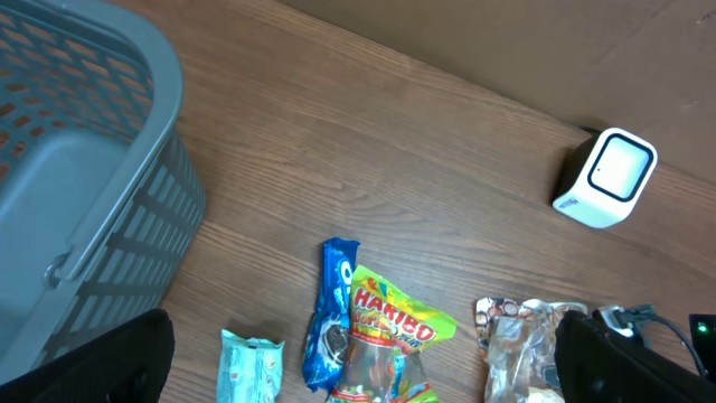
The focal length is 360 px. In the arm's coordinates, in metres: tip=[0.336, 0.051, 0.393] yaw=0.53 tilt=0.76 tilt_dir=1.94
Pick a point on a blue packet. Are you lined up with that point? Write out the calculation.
Blue packet: at (327, 341)
Where the gripper would land if lowered straight down: (310, 316)
Gap right in the image ≈ 0.021 m
Gap up in the image ≈ -0.030 m
Image right, in the arm's axes = (cos(yaw), sin(yaw)) = (cos(0.53), sin(0.53)) = (0.863, 0.506)
Image up, in the arm's axes = (-sin(yaw), cos(yaw)) = (-0.506, 0.863)
Move = gap right × image right + gap up × image up = 0.021 × (0.863, 0.506) + (-0.030) × (-0.506, 0.863) = (0.033, -0.015) m
Target = tip + move = (0.336, 0.051) + (0.033, -0.015) = (0.369, 0.036) m
Length of the move = √(0.033² + (-0.015)²) = 0.036 m
Lined up (within 0.02 m)? 0.036 ≥ 0.02, so no
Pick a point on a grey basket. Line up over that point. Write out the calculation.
Grey basket: at (103, 199)
Where the gripper would land if lowered straight down: (310, 316)
Gap right in the image ≈ -0.136 m
Gap up in the image ≈ 0.068 m
Image right, in the arm's axes = (cos(yaw), sin(yaw)) = (cos(0.53), sin(0.53)) = (0.863, 0.506)
Image up, in the arm's axes = (-sin(yaw), cos(yaw)) = (-0.506, 0.863)
Move = gap right × image right + gap up × image up = -0.136 × (0.863, 0.506) + 0.068 × (-0.506, 0.863) = (-0.152, -0.010) m
Target = tip + move = (0.336, 0.051) + (-0.152, -0.010) = (0.184, 0.041) m
Length of the move = √((-0.152)² + (-0.010)²) = 0.152 m
Lined up to begin with (within 0.02 m)? 0.152 ≥ 0.02, so no
